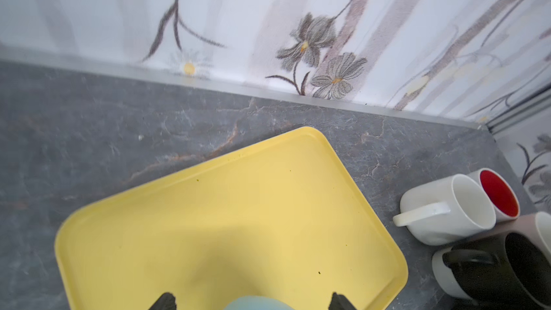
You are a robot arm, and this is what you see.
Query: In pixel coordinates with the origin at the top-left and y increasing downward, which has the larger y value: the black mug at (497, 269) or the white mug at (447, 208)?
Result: The black mug.
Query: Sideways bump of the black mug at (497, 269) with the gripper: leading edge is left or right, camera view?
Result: Right.
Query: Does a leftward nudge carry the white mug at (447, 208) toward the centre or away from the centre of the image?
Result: Toward the centre.
